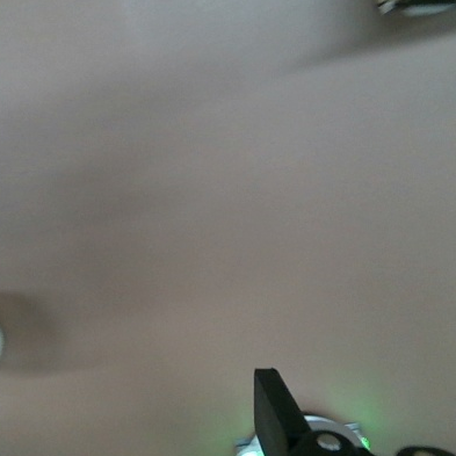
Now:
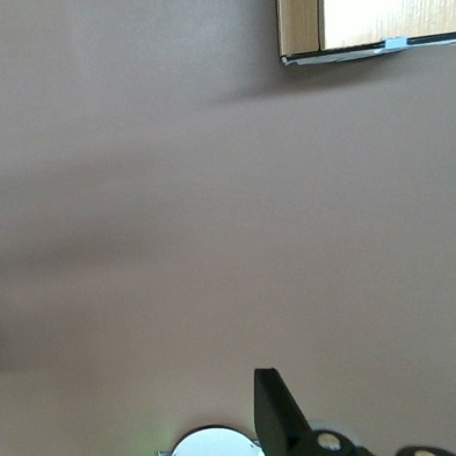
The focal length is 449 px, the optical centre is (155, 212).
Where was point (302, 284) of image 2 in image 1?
[397, 266]
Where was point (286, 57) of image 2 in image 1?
[389, 3]
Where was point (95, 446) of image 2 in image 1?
[171, 435]
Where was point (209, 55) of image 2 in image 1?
[288, 8]
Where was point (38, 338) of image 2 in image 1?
[106, 335]
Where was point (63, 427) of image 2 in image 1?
[137, 418]
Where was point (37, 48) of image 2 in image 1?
[81, 19]
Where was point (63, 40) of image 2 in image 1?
[111, 6]
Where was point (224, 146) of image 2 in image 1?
[307, 118]
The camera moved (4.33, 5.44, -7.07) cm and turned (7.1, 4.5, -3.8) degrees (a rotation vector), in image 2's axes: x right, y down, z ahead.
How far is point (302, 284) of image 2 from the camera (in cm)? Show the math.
Match in image 1: (397, 266)
Lens distortion: small
Corrected for the turn = (397, 266) rotated by (-7.1, -4.5, 3.8) degrees = (353, 335)
Parallax in x = 353 - 302 = 51 px
Pixels from centre = 353 - 155 = 198 px
Depth = (focal length * move right - pixels from centre * move ahead) / parallax = (449 * 4.33 - 198 * (-7.07)) / 51 = (1944.17 - (-1399.86)) / 51 = 3344.03 / 51 = 65.6 cm
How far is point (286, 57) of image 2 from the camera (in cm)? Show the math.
Match in image 1: (389, 3)
Lens distortion: small
Corrected for the turn = (389, 3) rotated by (-7.1, -4.5, 3.8) degrees = (347, 87)
Parallax in x = 347 - 286 = 61 px
Pixels from centre = 347 - 155 = 192 px
Depth = (focal length * move right - pixels from centre * move ahead) / parallax = (449 * 4.33 - 192 * (-7.07)) / 61 = (1944.17 - (-1357.44)) / 61 = 3301.61 / 61 = 54.1 cm
